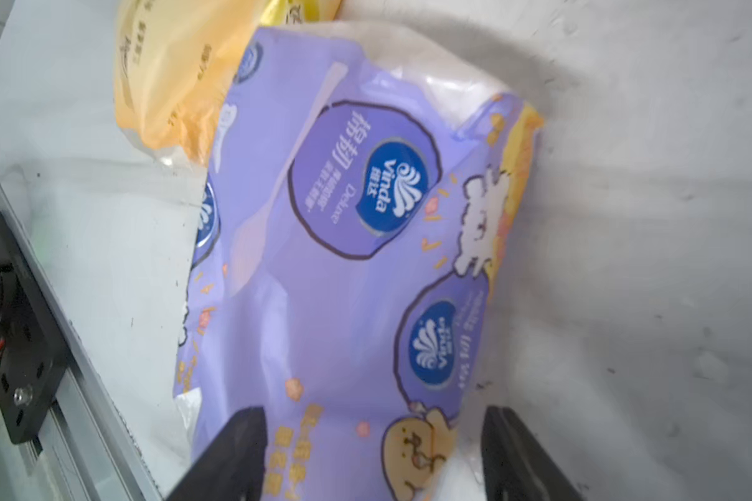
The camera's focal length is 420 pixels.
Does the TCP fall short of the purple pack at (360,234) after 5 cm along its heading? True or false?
False
